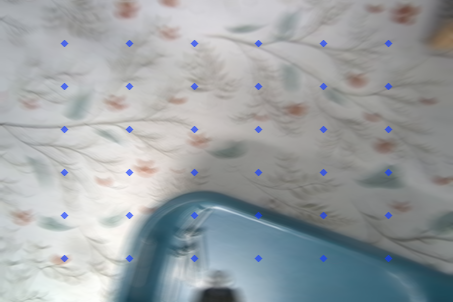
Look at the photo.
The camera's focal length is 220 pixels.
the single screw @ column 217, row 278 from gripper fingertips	1 cm
